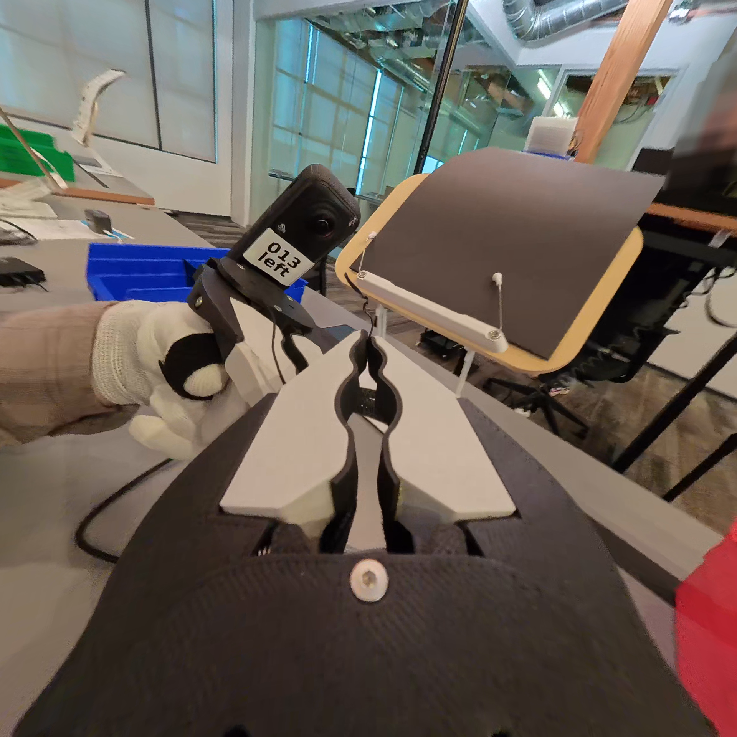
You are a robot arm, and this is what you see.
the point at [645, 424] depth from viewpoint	2310 mm
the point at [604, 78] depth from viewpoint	1897 mm
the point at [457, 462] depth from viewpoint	74 mm
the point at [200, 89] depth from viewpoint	4080 mm
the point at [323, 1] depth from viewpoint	3116 mm
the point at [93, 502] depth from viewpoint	264 mm
